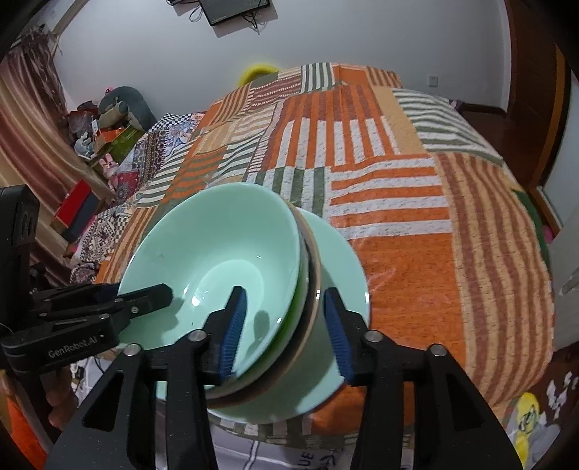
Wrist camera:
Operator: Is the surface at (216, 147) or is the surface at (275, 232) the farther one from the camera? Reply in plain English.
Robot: The surface at (216, 147) is more distant.
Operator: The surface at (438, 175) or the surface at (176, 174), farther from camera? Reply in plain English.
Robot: That would be the surface at (176, 174).
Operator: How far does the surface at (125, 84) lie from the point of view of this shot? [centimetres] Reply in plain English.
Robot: Approximately 110.9 cm.
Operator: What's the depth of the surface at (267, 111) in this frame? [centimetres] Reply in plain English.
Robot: Estimated at 38.1 cm.
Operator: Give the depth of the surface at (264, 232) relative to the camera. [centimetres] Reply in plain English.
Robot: It's roughly 14.8 cm from the lens.
